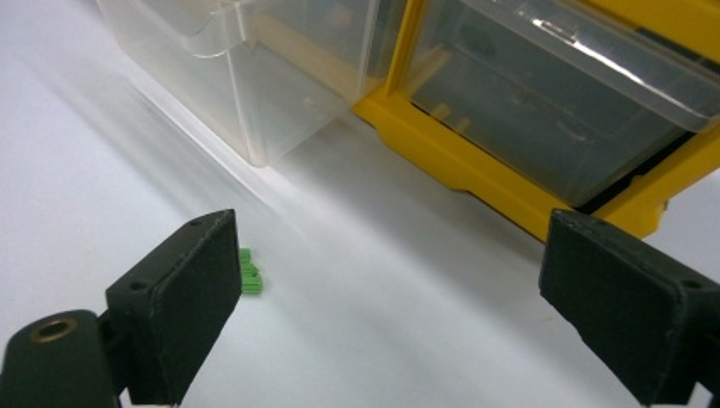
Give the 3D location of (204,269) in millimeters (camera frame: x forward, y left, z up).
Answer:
(76, 32, -14)

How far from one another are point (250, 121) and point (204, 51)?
40 mm

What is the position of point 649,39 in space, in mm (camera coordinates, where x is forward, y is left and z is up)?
(115, -91, 51)

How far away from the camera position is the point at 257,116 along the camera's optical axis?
0.456 ft

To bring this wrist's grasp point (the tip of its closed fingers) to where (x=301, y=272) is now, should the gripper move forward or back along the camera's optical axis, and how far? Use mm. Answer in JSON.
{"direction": "forward", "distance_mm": 56}

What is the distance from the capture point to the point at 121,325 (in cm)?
5.9

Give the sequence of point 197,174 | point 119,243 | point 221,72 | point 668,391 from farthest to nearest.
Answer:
point 197,174 → point 119,243 → point 221,72 → point 668,391

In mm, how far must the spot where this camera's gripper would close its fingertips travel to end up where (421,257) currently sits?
75

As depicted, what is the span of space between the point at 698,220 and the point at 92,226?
0.328 m

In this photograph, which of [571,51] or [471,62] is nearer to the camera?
[571,51]

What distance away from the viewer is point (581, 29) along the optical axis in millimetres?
122

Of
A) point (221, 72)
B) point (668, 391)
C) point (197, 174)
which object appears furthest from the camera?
point (197, 174)

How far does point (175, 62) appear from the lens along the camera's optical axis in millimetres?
153

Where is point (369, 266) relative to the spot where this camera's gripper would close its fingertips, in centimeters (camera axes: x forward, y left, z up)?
(6.2, 0.4, -2.3)

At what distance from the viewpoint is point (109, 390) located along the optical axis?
4.6 centimetres

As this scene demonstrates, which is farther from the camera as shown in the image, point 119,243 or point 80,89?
point 80,89

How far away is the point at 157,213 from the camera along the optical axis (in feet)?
0.572

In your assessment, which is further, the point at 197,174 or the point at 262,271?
the point at 197,174

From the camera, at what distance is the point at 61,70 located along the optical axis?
0.213 m

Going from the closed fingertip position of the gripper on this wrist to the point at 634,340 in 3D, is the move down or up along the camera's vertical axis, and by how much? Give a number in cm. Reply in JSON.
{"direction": "down", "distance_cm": 2.0}

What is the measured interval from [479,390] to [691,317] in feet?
0.354

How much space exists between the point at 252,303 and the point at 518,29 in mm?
150

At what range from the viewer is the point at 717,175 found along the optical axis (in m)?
0.242

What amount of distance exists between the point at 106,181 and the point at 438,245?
167 mm

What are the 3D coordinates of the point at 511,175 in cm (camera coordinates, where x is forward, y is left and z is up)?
(18.5, -7.7, 1.4)

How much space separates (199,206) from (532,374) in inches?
6.69

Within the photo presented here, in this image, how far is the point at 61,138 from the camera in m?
0.189
